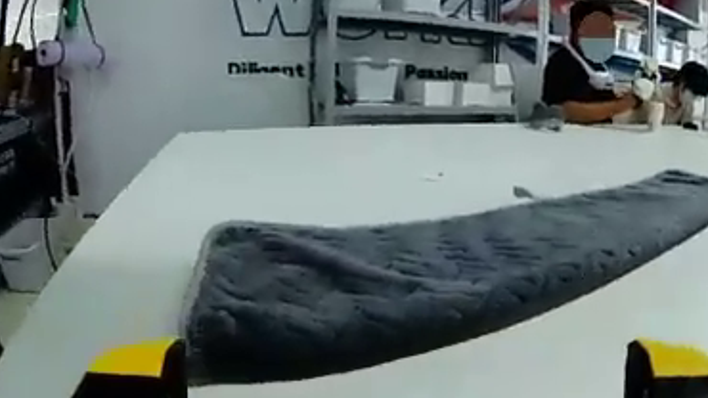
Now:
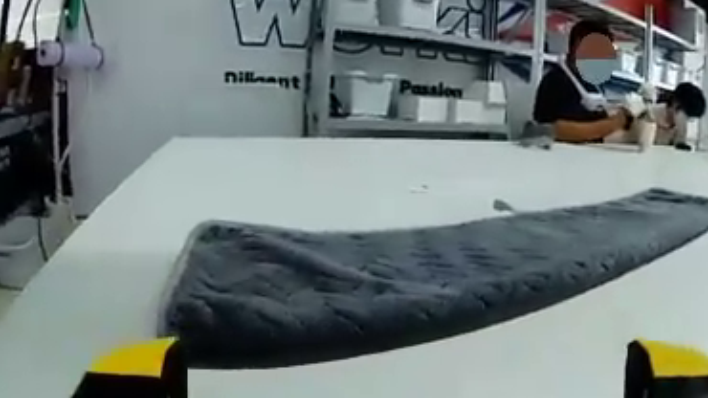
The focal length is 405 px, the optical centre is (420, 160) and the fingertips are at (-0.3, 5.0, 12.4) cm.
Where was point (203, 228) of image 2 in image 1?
[219, 230]
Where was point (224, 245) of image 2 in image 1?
[242, 247]
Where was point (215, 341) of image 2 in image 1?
[241, 355]
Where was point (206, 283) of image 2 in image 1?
[226, 290]
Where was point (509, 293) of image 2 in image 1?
[543, 286]
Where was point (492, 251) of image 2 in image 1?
[519, 241]
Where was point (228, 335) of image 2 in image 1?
[254, 347]
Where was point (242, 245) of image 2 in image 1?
[261, 246]
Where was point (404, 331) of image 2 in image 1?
[437, 333]
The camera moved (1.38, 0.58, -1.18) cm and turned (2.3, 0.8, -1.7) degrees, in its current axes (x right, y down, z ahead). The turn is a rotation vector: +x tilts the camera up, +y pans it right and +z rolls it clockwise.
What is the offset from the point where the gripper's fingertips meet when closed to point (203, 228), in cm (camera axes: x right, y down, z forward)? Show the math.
Match in image 1: (219, 230)
Lens distortion: too large to triangulate
Estimated depth: about 30.6 cm
Right of the camera: about -18.4 cm
Down from the camera: about 5.8 cm
From the fingertips = (right, down, depth) - fingertips = (-18.4, 5.8, 30.6) - (-0.3, 5.0, 12.4) = (-18.1, 0.8, 18.2) cm
Would the fingertips close on that exact spot? no
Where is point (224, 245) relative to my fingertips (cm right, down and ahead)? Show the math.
Match in image 1: (242, 247)
Lens distortion: too large to triangulate
Estimated depth: about 29.6 cm
Right of the camera: about -15.8 cm
Down from the camera: about 6.9 cm
From the fingertips = (right, down, depth) - fingertips = (-15.8, 6.9, 29.6) - (-0.3, 5.0, 12.4) = (-15.5, 1.9, 17.2) cm
Would the fingertips close on that exact spot? no
